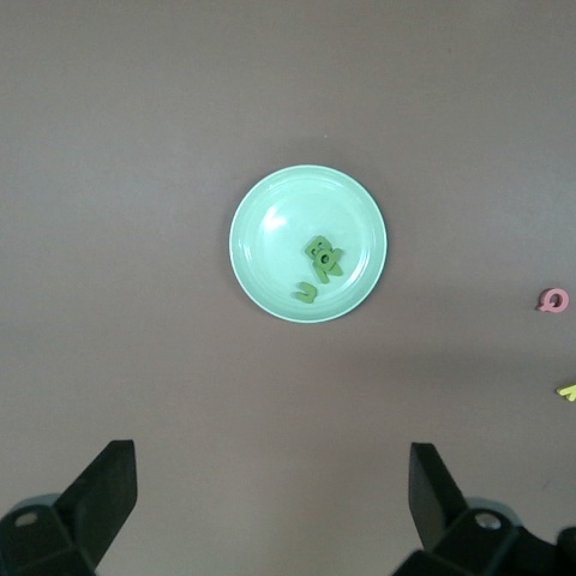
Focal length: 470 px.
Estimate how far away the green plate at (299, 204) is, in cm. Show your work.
Actual span: about 19.9 cm
Edges: (307, 166), (307, 322)
Apparent span = 322 - 166 = 156 px
Depth = focal length * actual span / apparent span = 470 * 19.9 / 156 = 60.0 cm
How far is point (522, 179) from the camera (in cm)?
60.1
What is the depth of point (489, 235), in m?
0.61
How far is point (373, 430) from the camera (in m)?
0.65
